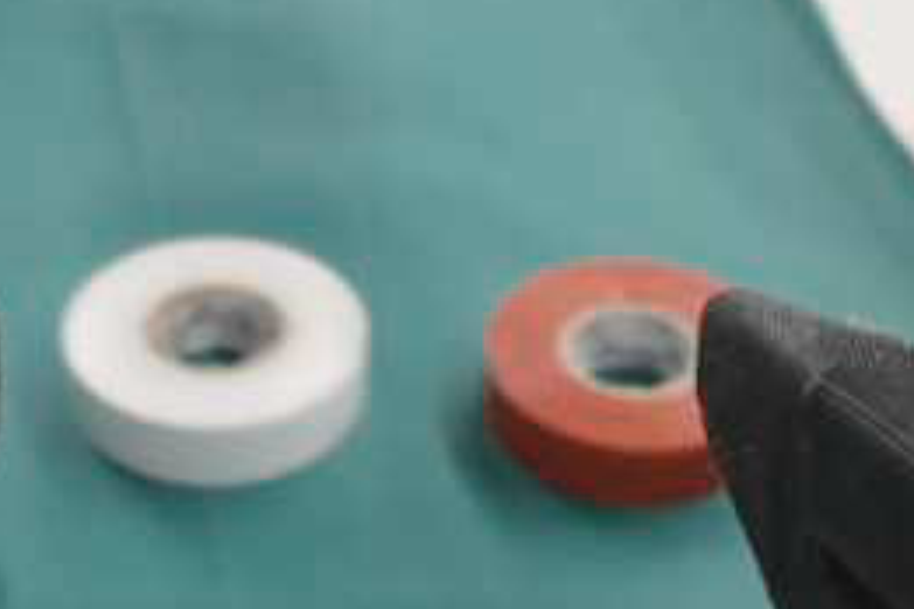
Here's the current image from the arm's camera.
In this image, is the white roll narrower than 0.13 m? yes
Looking at this photo, what's the depth of the white roll, in meters? Digits only. 0.587
